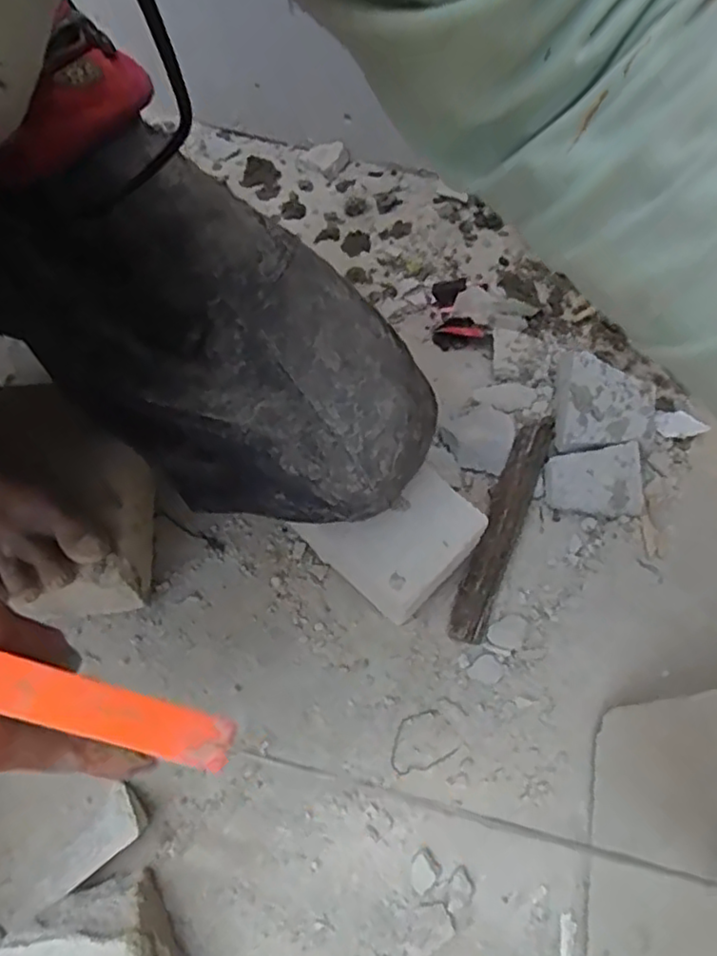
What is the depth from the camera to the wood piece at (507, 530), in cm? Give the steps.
Opposite edges: (547, 417), (466, 643)
Physical size parallel to the image plane ≈ 20.4 cm
Size in pixels = √((547 − 466)² + (643 − 417)²) = 240 px
Focal length ≈ 650 px
Distance from the camera = focal length × physical size ÷ size in pixels = 650 × 20.4 ÷ 240 = 55.2 cm
